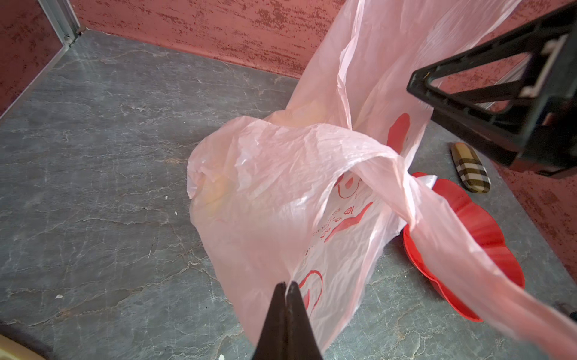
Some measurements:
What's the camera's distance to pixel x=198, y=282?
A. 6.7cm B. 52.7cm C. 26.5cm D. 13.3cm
C. 26.5cm

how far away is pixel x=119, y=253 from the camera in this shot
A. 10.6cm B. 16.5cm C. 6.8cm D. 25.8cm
D. 25.8cm

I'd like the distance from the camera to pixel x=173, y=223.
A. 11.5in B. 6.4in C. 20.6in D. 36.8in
A. 11.5in

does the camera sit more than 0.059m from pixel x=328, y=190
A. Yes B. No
A. Yes

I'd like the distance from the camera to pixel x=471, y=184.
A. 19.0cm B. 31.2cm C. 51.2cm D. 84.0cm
C. 51.2cm

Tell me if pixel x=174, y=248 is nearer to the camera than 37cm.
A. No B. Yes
B. Yes

